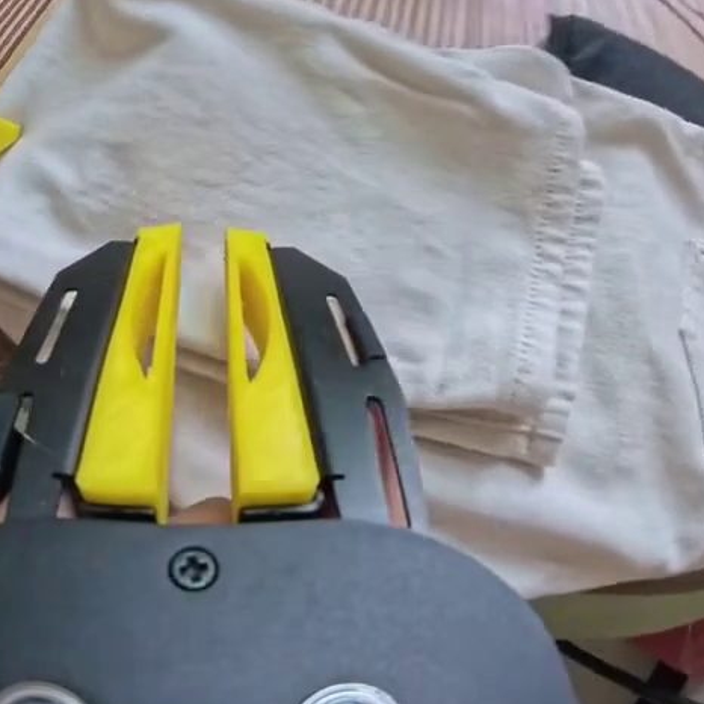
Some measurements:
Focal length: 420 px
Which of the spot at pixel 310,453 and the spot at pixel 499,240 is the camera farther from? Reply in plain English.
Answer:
Between the spot at pixel 310,453 and the spot at pixel 499,240, the object deeper in the scene is the spot at pixel 499,240.
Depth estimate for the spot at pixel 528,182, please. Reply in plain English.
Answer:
From the lens, the spot at pixel 528,182 is about 211 millimeters away.
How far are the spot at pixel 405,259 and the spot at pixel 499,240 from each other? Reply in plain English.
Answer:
The estimated distance from the spot at pixel 499,240 to the spot at pixel 405,259 is 49 millimeters.
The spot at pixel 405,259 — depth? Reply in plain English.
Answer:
Measured from the camera, the spot at pixel 405,259 is 206 millimeters away.
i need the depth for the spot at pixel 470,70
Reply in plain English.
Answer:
The spot at pixel 470,70 sits 206 millimeters from the camera.
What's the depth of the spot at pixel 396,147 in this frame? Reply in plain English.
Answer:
The z-distance from the camera to the spot at pixel 396,147 is 212 millimeters.
